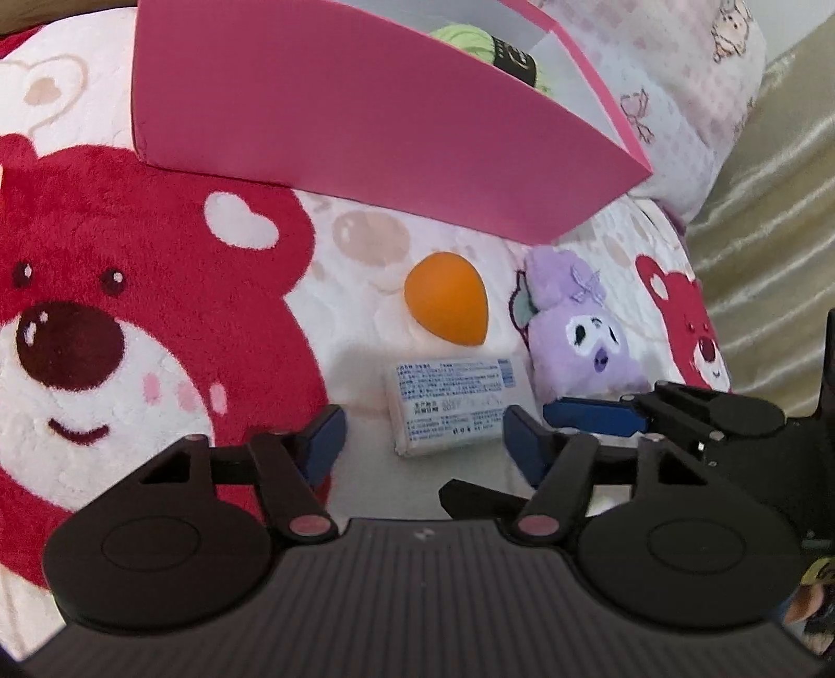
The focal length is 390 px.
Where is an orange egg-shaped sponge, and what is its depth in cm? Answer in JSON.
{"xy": [448, 303], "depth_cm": 18.7}
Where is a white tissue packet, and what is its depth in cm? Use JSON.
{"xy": [452, 404], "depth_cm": 17.1}
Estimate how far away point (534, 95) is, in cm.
14.6
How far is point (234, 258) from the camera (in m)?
0.164
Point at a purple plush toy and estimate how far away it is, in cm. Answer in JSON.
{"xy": [576, 334], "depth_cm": 21.9}
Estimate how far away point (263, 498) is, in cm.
6.8
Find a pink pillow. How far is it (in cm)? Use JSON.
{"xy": [673, 79], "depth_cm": 33.0}
